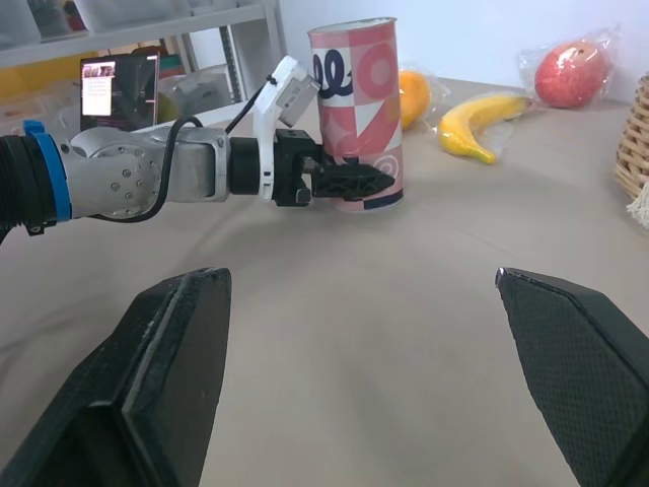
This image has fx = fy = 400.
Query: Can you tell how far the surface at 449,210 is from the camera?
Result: 35.0 cm, roughly.
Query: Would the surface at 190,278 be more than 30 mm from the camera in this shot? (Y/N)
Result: Y
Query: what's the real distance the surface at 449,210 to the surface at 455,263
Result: Best guess: 7.8 cm.
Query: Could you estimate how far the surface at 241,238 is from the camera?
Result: Looks like 35.1 cm.
